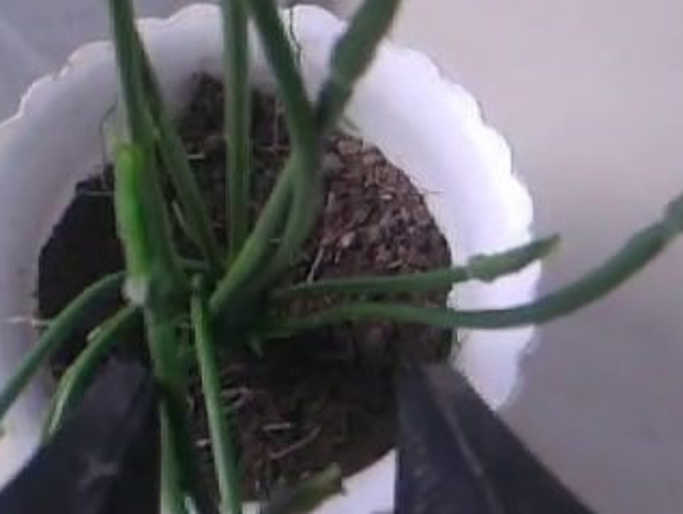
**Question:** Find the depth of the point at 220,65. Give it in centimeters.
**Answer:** I'd estimate 23.2 cm.

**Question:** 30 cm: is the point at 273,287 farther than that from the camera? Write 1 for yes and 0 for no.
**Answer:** 0

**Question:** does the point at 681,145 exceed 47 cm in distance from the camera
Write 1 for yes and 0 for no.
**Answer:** 0

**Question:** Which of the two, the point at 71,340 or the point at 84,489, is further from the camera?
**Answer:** The point at 71,340, by depth.

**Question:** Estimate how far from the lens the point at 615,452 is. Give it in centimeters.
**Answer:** Close to 28.1 cm.

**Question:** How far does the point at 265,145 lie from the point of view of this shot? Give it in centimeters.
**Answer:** 24.3 cm or so.

